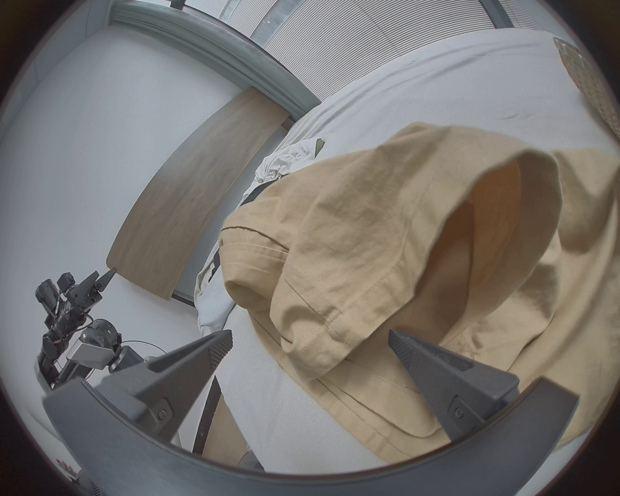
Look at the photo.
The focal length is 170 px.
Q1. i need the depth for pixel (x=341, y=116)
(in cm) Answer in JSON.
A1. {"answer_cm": 43.1}

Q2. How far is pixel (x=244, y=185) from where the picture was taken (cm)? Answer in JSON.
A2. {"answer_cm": 95.7}

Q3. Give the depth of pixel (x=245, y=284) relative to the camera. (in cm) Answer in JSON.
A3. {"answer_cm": 12.9}

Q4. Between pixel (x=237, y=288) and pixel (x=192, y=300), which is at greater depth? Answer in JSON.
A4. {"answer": "pixel (x=192, y=300)"}

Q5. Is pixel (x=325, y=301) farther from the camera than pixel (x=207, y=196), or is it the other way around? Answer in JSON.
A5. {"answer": "pixel (x=207, y=196)"}

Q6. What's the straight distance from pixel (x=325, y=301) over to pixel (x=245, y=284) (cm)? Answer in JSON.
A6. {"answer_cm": 7.0}

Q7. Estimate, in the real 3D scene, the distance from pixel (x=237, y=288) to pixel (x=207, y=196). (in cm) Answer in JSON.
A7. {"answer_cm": 87.4}

